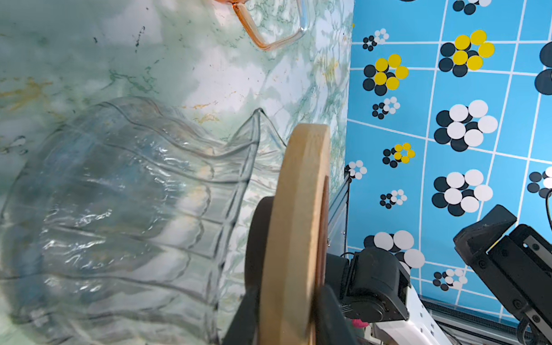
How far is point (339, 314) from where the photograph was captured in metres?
0.084

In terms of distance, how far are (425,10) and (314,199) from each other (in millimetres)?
674

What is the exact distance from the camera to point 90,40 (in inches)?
5.51

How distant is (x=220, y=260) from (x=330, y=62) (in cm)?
46.4

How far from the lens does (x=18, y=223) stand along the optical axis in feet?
0.374

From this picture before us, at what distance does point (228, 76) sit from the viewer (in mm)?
243

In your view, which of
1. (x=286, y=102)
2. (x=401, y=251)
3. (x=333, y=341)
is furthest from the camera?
(x=401, y=251)

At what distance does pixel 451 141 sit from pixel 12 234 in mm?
724

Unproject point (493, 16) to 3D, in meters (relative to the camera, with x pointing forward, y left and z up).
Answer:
(0.549, -0.428, 0.286)

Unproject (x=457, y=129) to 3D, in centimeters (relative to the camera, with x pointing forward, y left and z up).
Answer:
(64.0, -39.3, 8.8)

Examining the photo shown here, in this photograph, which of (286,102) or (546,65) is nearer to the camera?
(286,102)

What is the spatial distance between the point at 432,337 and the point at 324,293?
0.456m

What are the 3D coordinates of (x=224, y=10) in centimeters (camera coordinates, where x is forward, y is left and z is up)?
(22.3, 4.0, 11.8)

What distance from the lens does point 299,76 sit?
1.254 feet

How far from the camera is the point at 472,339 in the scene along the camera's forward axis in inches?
28.76

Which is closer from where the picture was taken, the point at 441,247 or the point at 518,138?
the point at 518,138

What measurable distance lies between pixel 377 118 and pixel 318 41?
1.078ft

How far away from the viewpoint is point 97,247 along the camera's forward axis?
0.114m

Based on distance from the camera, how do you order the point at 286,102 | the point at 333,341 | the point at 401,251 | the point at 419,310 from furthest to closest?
1. the point at 401,251
2. the point at 419,310
3. the point at 286,102
4. the point at 333,341

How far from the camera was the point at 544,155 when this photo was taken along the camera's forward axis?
58.9 centimetres

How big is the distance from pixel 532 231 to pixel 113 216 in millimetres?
367

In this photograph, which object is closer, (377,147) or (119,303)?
(119,303)

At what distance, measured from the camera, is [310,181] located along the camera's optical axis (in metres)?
0.090
